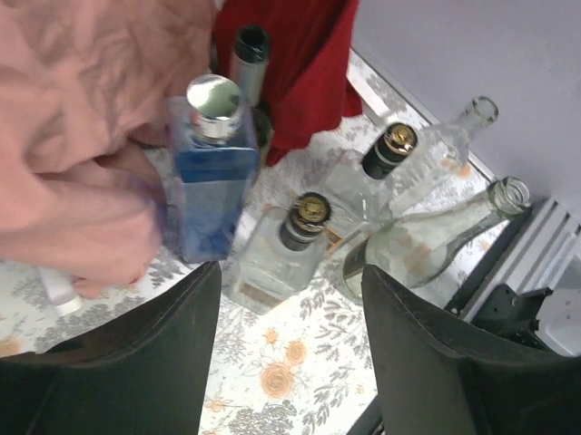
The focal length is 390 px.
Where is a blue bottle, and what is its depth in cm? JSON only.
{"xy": [215, 153], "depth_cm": 26.7}
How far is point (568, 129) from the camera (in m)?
0.609
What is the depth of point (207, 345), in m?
0.127
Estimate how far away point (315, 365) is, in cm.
50.6
